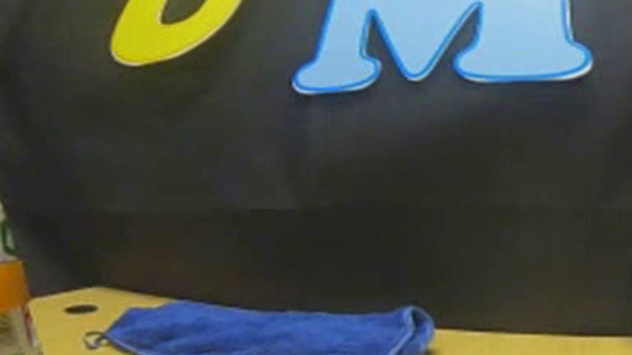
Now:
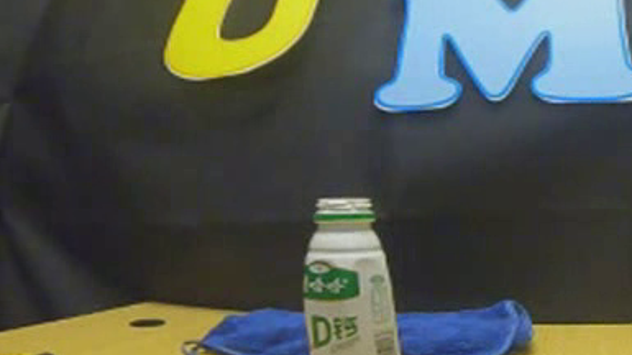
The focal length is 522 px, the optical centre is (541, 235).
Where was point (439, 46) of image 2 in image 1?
[363, 23]
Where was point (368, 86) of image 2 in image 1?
[290, 67]
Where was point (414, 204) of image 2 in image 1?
[327, 195]
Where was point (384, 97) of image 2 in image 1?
[303, 79]
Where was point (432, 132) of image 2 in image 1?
[349, 115]
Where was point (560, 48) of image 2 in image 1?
[491, 21]
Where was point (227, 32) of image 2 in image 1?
[166, 15]
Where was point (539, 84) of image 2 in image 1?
[463, 61]
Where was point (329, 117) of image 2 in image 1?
[251, 101]
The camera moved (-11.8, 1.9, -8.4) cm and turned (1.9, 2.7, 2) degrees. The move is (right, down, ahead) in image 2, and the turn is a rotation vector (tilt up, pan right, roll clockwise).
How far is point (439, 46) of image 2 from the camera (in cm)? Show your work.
Match in image 1: (363, 23)
Lens distortion: too large to triangulate
Depth ≈ 66.8 cm
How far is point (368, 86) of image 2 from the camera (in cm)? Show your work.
Match in image 1: (290, 67)
Lens distortion: too large to triangulate
Depth ≈ 66.3 cm
